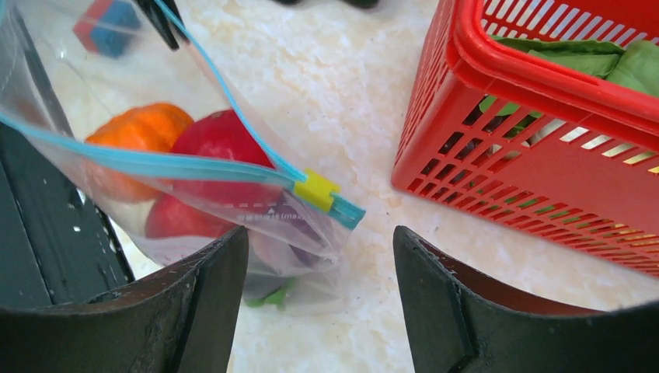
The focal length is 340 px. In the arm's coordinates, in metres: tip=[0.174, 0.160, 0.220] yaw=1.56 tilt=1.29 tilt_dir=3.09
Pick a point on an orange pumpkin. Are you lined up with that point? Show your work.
Orange pumpkin: at (144, 130)
Going straight down, the gripper lands at: (290, 292)
Error right in the picture: about -0.111 m
Error up in the picture: about 0.084 m
Picture right, in the arm's axes = (cos(yaw), sin(yaw)) = (cos(1.56), sin(1.56)) = (0.011, 1.000)
Picture up, in the arm's axes = (-sin(yaw), cos(yaw)) = (-1.000, 0.011)
Move = error right * picture right + error up * picture up = -0.111 * (0.011, 1.000) + 0.084 * (-1.000, 0.011) = (-0.085, -0.110) m
Goal = tip + move = (0.174, 0.160) + (-0.085, -0.110) = (0.089, 0.050) m
Distance to move = sqrt((-0.085)^2 + (-0.110)^2) = 0.139 m
Lined up (within 0.02 m)? 0.139 >= 0.02, so no
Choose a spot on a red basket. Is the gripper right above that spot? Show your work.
Red basket: at (568, 188)
Going straight down, the gripper lands at: (290, 292)
Error right in the picture: about 0.211 m
Error up in the picture: about 0.068 m
Picture right, in the arm's axes = (cos(yaw), sin(yaw)) = (cos(1.56), sin(1.56)) = (0.011, 1.000)
Picture up, in the arm's axes = (-sin(yaw), cos(yaw)) = (-1.000, 0.011)
Move = error right * picture right + error up * picture up = 0.211 * (0.011, 1.000) + 0.068 * (-1.000, 0.011) = (-0.066, 0.212) m
Goal = tip + move = (0.174, 0.160) + (-0.066, 0.212) = (0.108, 0.372) m
Distance to move = sqrt((-0.066)^2 + 0.212^2) = 0.222 m
Lined up (within 0.02 m)? 0.222 >= 0.02, so no
